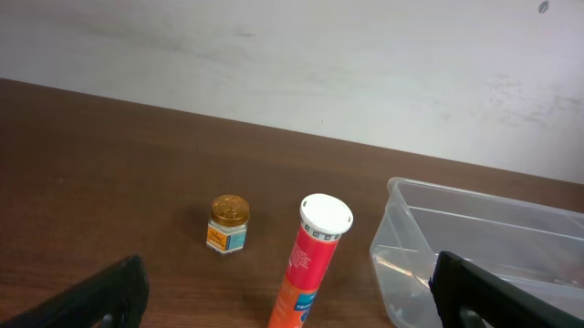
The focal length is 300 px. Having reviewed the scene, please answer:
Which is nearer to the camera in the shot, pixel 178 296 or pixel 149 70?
pixel 178 296

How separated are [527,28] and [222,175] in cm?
63.4

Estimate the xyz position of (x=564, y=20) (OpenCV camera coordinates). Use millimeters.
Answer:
(518, -275, 561)

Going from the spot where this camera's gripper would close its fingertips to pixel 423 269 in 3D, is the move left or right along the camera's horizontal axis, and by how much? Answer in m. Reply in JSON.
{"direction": "right", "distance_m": 0.109}

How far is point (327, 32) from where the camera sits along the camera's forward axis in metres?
0.546

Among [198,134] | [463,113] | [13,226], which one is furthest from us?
[463,113]

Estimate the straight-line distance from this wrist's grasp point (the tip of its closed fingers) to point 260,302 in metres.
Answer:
0.207

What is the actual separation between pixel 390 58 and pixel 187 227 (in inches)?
18.95

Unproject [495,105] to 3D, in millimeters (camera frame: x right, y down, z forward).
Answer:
(445, -130, 641)

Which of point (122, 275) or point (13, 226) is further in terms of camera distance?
point (13, 226)

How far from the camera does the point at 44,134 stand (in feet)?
1.410

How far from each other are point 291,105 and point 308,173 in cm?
17.9

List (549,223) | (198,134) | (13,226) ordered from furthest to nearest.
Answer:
(198,134), (549,223), (13,226)

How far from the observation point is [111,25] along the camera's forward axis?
0.517 metres

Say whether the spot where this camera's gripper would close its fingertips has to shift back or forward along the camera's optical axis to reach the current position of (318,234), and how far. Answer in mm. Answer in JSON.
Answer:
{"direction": "forward", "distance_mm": 79}

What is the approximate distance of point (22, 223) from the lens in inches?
11.51

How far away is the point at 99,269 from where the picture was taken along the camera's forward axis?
26.8 centimetres

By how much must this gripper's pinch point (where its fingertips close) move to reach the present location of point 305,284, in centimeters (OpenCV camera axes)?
(0.9, 4.5, 9.8)

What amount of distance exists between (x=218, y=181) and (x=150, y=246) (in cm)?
14.1

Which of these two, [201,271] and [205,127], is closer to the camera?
[201,271]

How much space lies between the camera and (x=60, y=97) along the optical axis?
0.538m

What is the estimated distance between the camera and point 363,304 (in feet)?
0.984

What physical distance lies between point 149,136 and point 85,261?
26.2 centimetres

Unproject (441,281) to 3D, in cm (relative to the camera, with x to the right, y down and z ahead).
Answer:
(4.6, 3.6, 9.1)

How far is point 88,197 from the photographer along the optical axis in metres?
0.342

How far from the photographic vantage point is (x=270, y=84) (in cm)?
58.8

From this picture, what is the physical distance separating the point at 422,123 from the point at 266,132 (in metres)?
0.342
